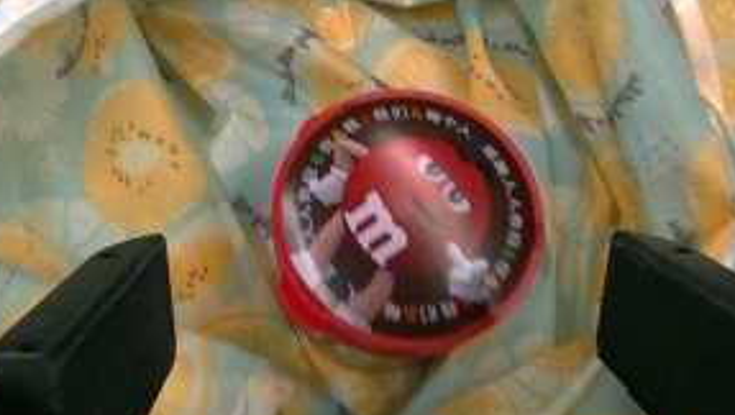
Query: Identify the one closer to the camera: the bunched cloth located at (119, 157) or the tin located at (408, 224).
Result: the tin
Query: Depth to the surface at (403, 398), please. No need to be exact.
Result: about 16 centimetres
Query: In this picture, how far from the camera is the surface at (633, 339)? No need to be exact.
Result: about 9 centimetres
